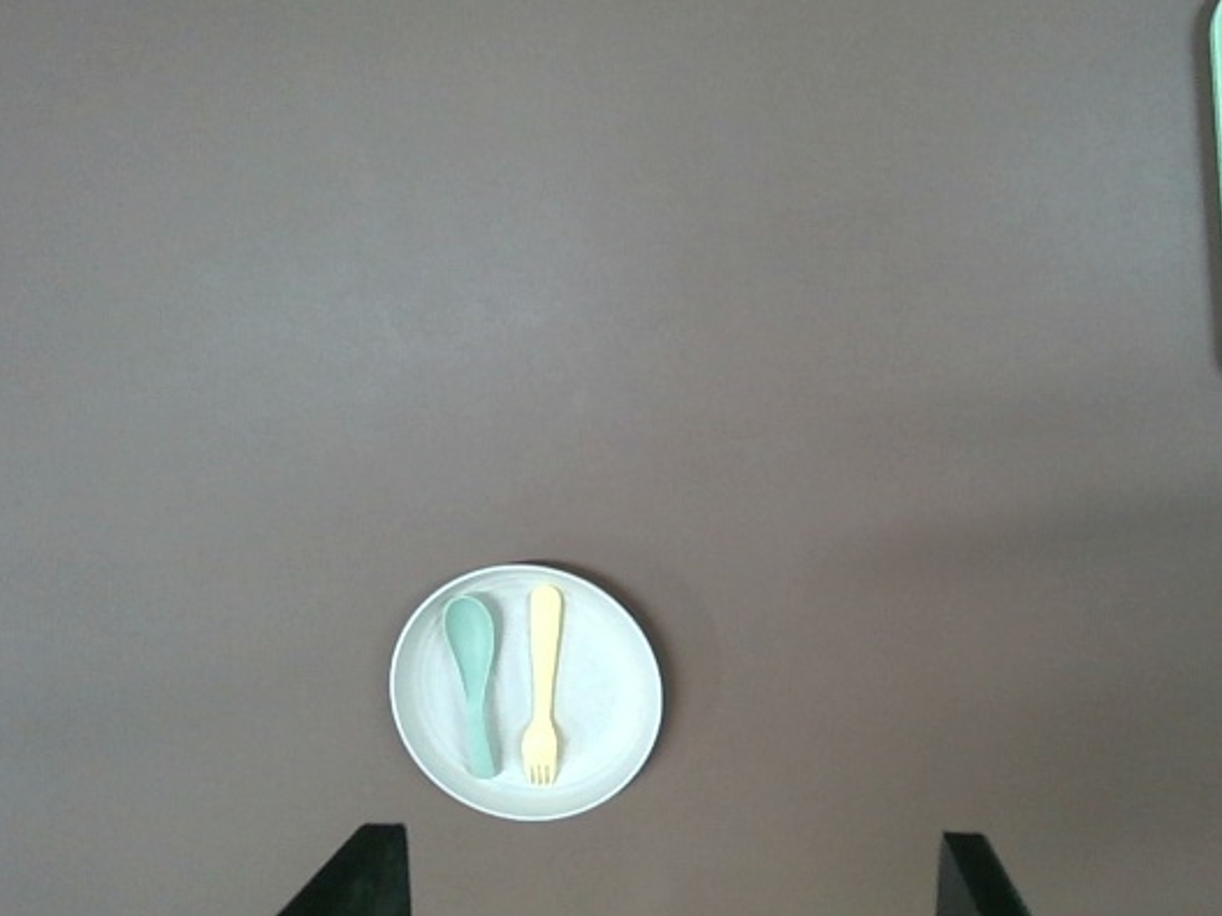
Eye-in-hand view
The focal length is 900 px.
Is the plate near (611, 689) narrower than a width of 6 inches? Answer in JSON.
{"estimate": false}
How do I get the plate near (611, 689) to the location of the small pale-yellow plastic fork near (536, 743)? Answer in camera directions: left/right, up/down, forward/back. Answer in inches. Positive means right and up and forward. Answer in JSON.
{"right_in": -2.2, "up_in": -1.6, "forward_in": 0.2}
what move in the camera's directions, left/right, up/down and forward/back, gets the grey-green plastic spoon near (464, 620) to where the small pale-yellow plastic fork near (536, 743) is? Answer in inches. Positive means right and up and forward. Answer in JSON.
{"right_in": 1.9, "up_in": -3.7, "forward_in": 0.7}
